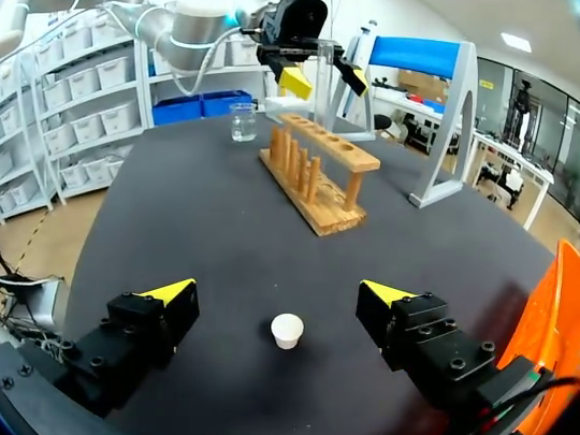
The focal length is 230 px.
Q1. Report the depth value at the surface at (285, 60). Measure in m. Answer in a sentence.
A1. The camera sees the surface at (285, 60) at a depth of 0.219 m.

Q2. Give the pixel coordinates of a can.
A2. This image doesn't seem to have a can in it.

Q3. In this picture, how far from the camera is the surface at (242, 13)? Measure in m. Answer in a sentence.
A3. The camera is separated from the surface at (242, 13) by 0.261 m.

